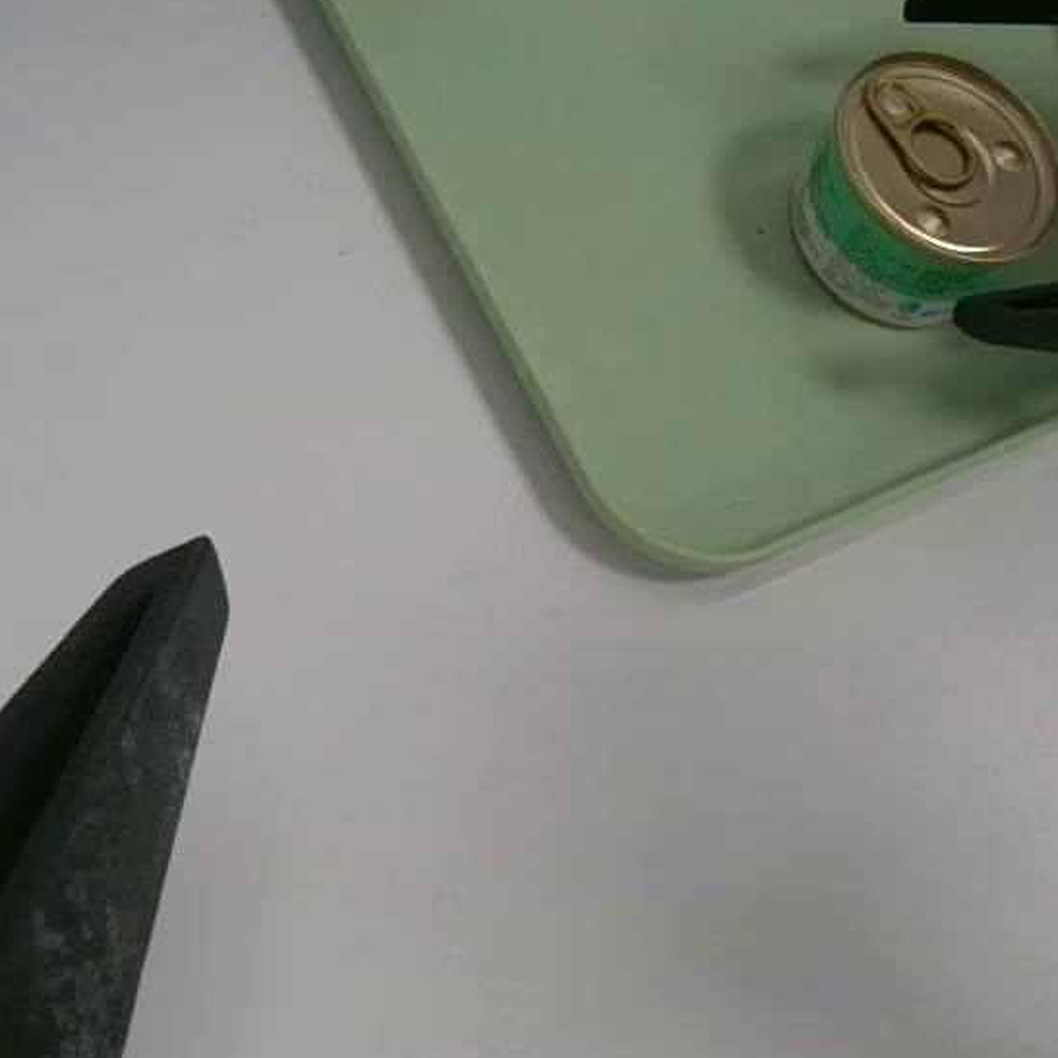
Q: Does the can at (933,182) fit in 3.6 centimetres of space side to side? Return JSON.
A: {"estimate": false}
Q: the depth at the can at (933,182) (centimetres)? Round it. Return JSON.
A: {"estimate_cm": 32}
